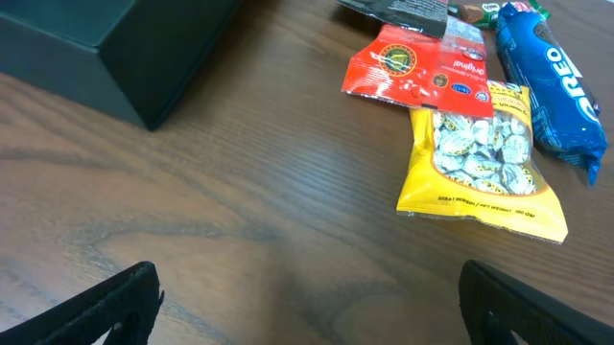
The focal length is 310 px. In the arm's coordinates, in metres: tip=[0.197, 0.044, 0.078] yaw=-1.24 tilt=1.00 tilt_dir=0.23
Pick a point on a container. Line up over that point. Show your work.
Container: at (106, 48)
Spot straight below the gripper: (278, 321)
Error right in the image ≈ -0.098 m
Error up in the image ≈ 0.111 m
Image right, in the arm's axes = (cos(yaw), sin(yaw)) = (cos(-1.24), sin(-1.24)) = (0.325, -0.946)
Image up, in the arm's axes = (-sin(yaw), cos(yaw)) = (0.946, 0.325)
Move = error right × image right + error up × image up = -0.098 × (0.325, -0.946) + 0.111 × (0.946, 0.325) = (0.073, 0.129) m
Target = tip + move = (0.197, 0.044) + (0.073, 0.129) = (0.270, 0.173) m
Distance to move = √(0.073² + 0.129²) = 0.148 m
Lined up already (within 0.02 m)? 0.148 ≥ 0.02, so no
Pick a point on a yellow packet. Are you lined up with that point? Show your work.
Yellow packet: at (484, 152)
Spot straight below the gripper: (278, 321)
Error right in the image ≈ 0.130 m
Error up in the image ≈ 0.100 m
Image right, in the arm's axes = (cos(yaw), sin(yaw)) = (cos(-1.24), sin(-1.24)) = (0.325, -0.946)
Image up, in the arm's axes = (-sin(yaw), cos(yaw)) = (0.946, 0.325)
Move = error right × image right + error up × image up = 0.130 × (0.325, -0.946) + 0.100 × (0.946, 0.325) = (0.137, -0.090) m
Target = tip + move = (0.197, 0.044) + (0.137, -0.090) = (0.334, -0.046) m
Distance to move = √(0.137² + (-0.090)²) = 0.164 m
Lined up (within 0.02 m)? 0.164 ≥ 0.02, so no
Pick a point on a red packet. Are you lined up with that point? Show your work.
Red packet: at (416, 66)
Spot straight below the gripper: (278, 321)
Error right in the image ≈ 0.094 m
Error up in the image ≈ 0.175 m
Image right, in the arm's axes = (cos(yaw), sin(yaw)) = (cos(-1.24), sin(-1.24)) = (0.325, -0.946)
Image up, in the arm's axes = (-sin(yaw), cos(yaw)) = (0.946, 0.325)
Move = error right × image right + error up × image up = 0.094 × (0.325, -0.946) + 0.175 × (0.946, 0.325) = (0.196, -0.032) m
Target = tip + move = (0.197, 0.044) + (0.196, -0.032) = (0.393, 0.012) m
Distance to move = √(0.196² + (-0.032)²) = 0.199 m
Lined up (within 0.02 m)? 0.199 ≥ 0.02, so no
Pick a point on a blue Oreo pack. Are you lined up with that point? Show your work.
Blue Oreo pack: at (551, 78)
Spot straight below the gripper: (278, 321)
Error right in the image ≈ 0.221 m
Error up in the image ≈ 0.189 m
Image right, in the arm's axes = (cos(yaw), sin(yaw)) = (cos(-1.24), sin(-1.24)) = (0.325, -0.946)
Image up, in the arm's axes = (-sin(yaw), cos(yaw)) = (0.946, 0.325)
Move = error right × image right + error up × image up = 0.221 × (0.325, -0.946) + 0.189 × (0.946, 0.325) = (0.251, -0.148) m
Target = tip + move = (0.197, 0.044) + (0.251, -0.148) = (0.448, -0.104) m
Distance to move = √(0.251² + (-0.148)²) = 0.291 m
Lined up (within 0.02 m)? 0.291 ≥ 0.02, so no
